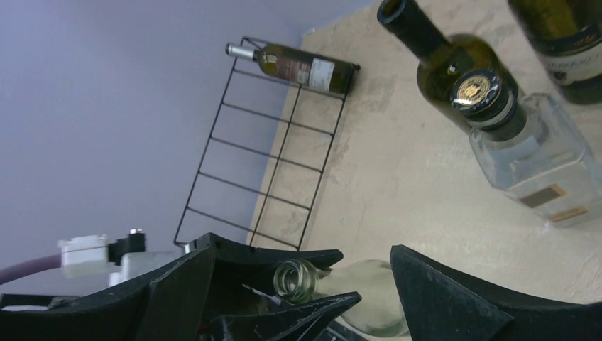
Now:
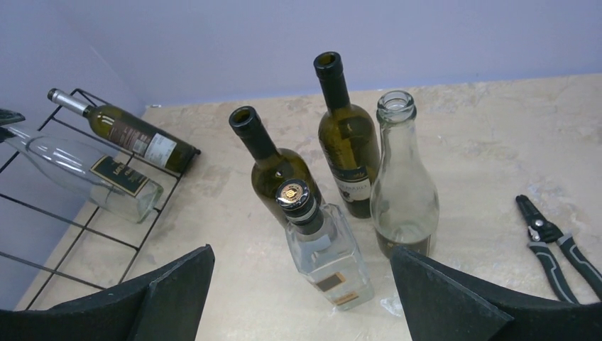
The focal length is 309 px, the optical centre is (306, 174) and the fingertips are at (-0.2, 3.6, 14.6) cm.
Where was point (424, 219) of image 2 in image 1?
out of view
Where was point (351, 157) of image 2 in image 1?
[568, 16]
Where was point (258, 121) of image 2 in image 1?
[414, 8]
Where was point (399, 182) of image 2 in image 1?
out of view
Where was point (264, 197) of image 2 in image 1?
[437, 102]
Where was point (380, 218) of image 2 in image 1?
out of view
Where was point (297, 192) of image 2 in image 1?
[481, 88]
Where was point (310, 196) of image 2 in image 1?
[503, 89]
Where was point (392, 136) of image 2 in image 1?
out of view
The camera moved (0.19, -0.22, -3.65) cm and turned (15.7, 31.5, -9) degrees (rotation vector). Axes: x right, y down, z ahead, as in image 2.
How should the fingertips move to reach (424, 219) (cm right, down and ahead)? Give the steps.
Same point in image 1: out of view, so can't triangulate
Depth ≈ 34.5 cm
Right of the camera = (x - centre x) * depth / focal length = (424 - 306) * 34.5 / 309 = 13.2 cm
Down from the camera = (y - centre y) * depth / focal length = (219 - 174) * 34.5 / 309 = 5.0 cm
From the fingertips = (right, down, depth) - fingertips = (13.2, 5.0, 34.5) - (-0.2, 3.6, 14.6) = (13.4, 1.4, 19.9) cm
Between the fingers? no
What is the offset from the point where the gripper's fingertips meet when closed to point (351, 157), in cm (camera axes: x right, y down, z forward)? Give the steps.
Same point in image 1: (568, 16)
Lens distortion: small
Without the rotation = (568, 16) rotated by (-15.7, -31.5, 9) degrees = (354, 155)
Parallax in x = 354 - 351 = 3 px, too small to triangulate
Depth ≈ 39.3 cm
Right of the camera = (x - centre x) * depth / focal length = (351 - 306) * 39.3 / 309 = 5.7 cm
Down from the camera = (y - centre y) * depth / focal length = (157 - 174) * 39.3 / 309 = -2.2 cm
From the fingertips = (right, down, depth) - fingertips = (5.7, -2.2, 39.3) - (-0.2, 3.6, 14.6) = (5.9, -5.8, 24.7) cm
Between the fingers? no
